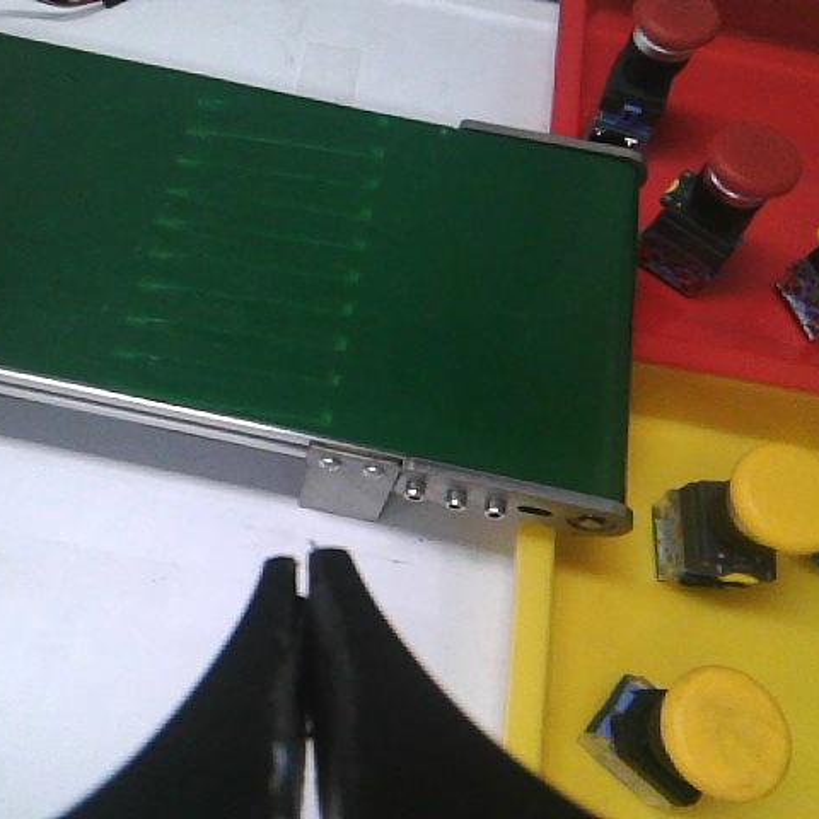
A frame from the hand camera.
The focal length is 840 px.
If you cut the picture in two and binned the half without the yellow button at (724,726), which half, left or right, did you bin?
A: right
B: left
B
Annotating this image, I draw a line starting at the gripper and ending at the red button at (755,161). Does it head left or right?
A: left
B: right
B
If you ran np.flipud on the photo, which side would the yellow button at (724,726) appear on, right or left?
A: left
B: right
B
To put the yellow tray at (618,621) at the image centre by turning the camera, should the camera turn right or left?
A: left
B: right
B
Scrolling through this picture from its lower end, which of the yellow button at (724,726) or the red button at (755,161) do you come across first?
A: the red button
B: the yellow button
B
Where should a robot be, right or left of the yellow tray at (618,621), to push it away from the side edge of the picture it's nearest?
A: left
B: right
B
